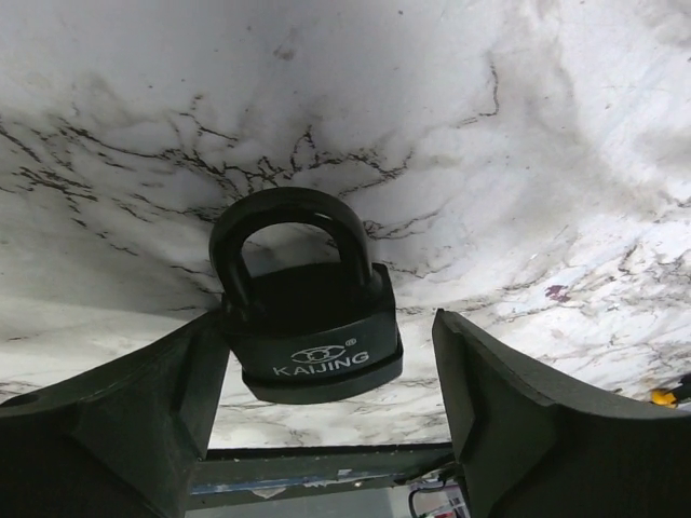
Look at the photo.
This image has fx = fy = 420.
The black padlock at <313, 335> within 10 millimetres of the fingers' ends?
No
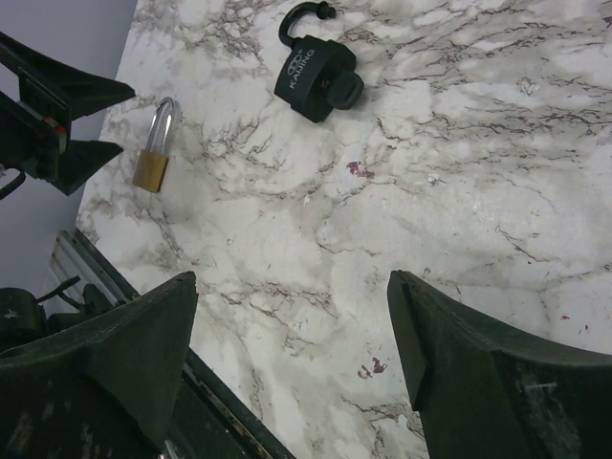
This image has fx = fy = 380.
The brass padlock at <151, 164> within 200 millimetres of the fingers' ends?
No
